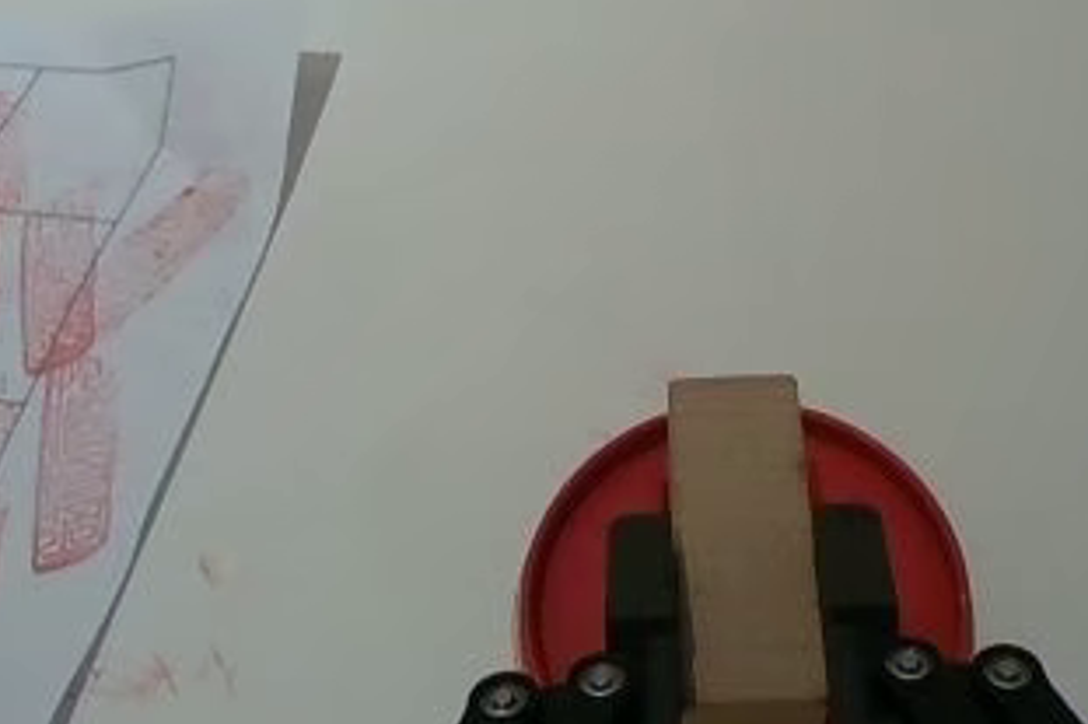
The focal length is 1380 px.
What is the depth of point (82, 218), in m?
0.26
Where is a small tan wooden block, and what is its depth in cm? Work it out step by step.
Position in the image: (739, 508)
Edge pixels: (684, 577), (813, 570)
Size in the image = √((813 − 684)² + (577 − 570)²) = 129 px
Actual size ≈ 1.5 cm
Distance from the camera = focal length × actual size ÷ size in the image = 1380 × 1.5 ÷ 129 = 16.0 cm
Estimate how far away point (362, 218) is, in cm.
25.9
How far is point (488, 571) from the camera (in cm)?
21.8
